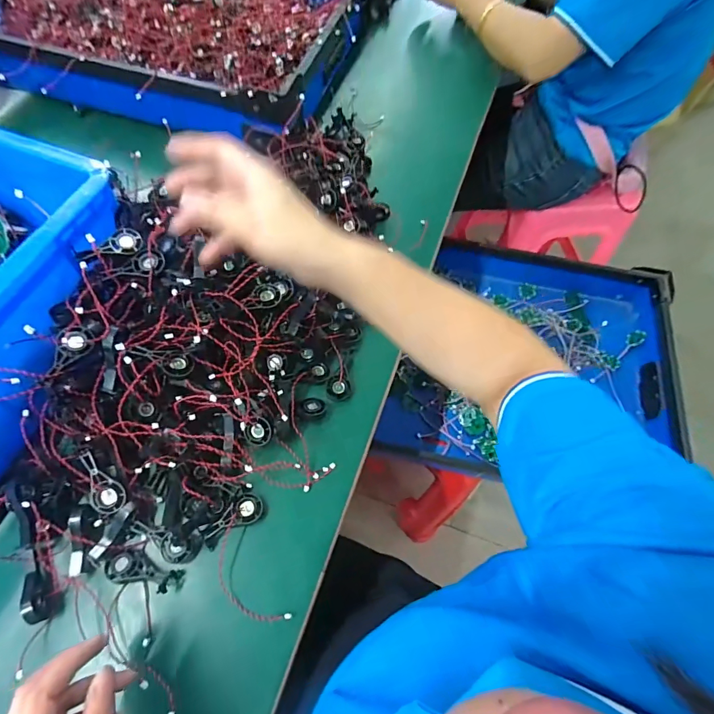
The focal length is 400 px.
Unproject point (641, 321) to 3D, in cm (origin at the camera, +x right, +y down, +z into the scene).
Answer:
(54.0, -5.9, 79.8)

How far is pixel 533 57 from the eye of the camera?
0.714 m

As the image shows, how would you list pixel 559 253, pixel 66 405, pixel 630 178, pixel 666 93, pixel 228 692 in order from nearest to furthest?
pixel 228 692 → pixel 66 405 → pixel 666 93 → pixel 630 178 → pixel 559 253

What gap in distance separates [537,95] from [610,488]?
0.932 m

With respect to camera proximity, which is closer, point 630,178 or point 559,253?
point 630,178

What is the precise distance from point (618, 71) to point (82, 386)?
927 millimetres

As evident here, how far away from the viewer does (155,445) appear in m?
0.356

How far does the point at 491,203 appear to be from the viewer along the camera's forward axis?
997 millimetres

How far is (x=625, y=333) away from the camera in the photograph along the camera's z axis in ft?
2.636

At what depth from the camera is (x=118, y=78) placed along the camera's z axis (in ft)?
1.911

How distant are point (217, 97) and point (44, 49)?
0.260m

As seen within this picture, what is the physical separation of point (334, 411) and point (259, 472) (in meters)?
0.105

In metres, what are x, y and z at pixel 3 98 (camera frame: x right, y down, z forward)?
(-0.547, -0.393, 0.629)

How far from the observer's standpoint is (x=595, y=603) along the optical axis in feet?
0.591

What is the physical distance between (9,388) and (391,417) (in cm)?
52.0

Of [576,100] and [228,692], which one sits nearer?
[228,692]

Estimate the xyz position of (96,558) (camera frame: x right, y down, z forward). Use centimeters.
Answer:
(-23.2, 18.2, 33.2)

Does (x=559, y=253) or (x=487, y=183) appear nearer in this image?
(x=487, y=183)

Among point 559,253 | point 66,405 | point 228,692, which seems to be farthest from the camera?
point 559,253

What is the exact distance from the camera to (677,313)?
2221mm

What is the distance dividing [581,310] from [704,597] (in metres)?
0.750

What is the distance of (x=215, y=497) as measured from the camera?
36.7cm

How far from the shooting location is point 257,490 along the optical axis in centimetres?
37.8
